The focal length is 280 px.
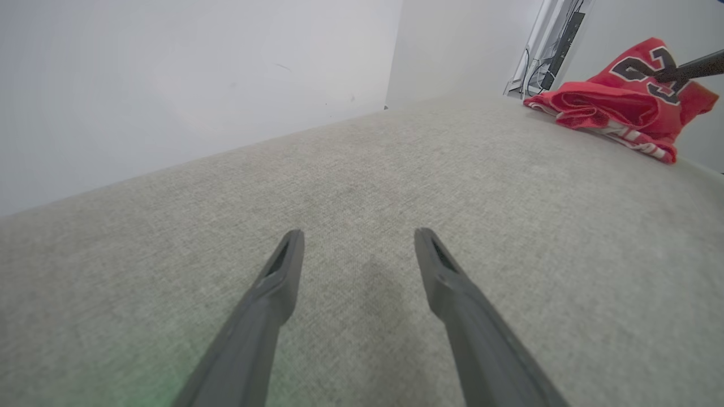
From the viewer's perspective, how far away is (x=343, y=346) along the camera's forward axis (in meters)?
0.098

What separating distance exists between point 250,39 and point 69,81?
0.177 metres

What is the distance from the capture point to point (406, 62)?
1.804ft

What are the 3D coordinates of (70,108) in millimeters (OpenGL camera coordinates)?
(-256, 78, -232)

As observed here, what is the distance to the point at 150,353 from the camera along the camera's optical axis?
9.2 cm

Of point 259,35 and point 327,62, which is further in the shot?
point 327,62

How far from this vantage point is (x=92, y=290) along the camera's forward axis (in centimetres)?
10.9

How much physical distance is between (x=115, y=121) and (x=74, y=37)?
2.96 inches

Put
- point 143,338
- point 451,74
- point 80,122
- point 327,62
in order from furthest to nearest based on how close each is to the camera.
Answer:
point 451,74 > point 327,62 > point 80,122 > point 143,338

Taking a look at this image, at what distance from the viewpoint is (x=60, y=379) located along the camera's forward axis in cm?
8.2

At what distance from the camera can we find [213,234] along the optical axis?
0.455 ft

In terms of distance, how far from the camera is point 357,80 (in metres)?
0.473

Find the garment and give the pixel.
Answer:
[616, 107]

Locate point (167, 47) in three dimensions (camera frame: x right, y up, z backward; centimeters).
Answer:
(-19.0, 14.7, -26.5)

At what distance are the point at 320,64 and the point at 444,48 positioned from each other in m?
0.462

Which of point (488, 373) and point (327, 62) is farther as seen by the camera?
point (327, 62)

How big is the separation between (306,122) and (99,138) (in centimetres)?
25.0

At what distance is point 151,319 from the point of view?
0.101 m
